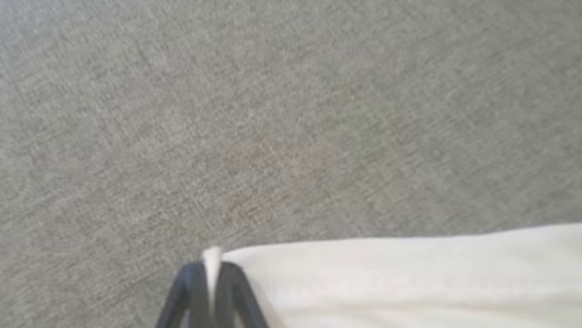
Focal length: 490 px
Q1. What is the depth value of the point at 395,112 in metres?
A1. approximately 0.111 metres

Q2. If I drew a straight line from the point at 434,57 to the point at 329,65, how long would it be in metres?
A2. approximately 0.023 metres

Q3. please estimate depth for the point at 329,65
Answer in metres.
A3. approximately 0.114 metres

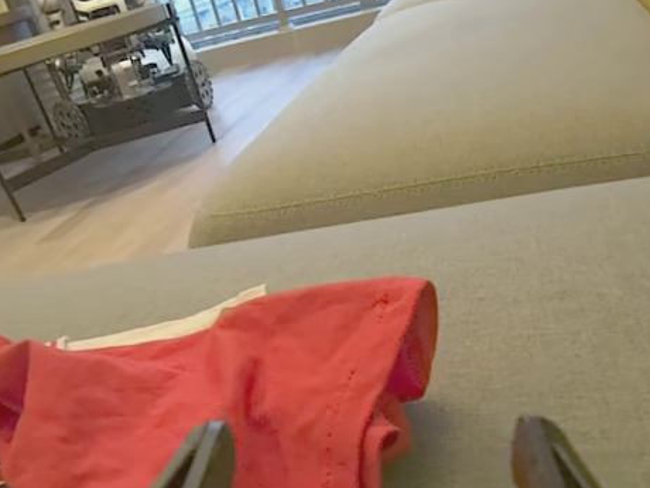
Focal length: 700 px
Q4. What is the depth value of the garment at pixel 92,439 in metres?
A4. approximately 0.233 metres

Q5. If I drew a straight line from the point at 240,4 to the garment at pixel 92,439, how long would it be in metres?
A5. approximately 4.231 metres

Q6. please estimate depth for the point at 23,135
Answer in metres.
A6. approximately 3.182 metres

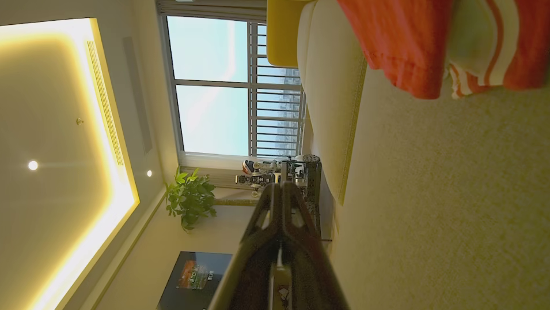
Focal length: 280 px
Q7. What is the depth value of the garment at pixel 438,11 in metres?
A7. approximately 0.145 metres

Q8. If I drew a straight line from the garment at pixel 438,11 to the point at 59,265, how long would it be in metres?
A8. approximately 3.312 metres

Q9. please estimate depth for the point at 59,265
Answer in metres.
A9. approximately 2.505 metres

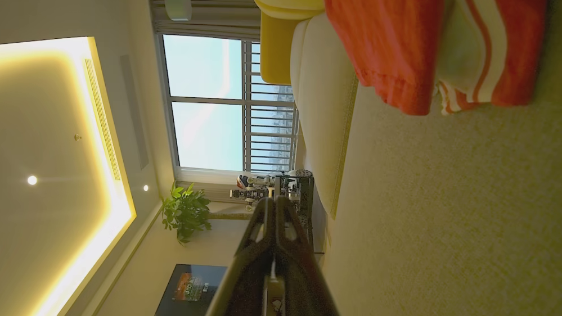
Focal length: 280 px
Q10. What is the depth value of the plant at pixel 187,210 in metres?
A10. approximately 3.716 metres

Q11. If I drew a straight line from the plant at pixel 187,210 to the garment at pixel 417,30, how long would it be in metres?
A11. approximately 3.895 metres

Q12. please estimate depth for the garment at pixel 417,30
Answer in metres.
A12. approximately 0.153 metres

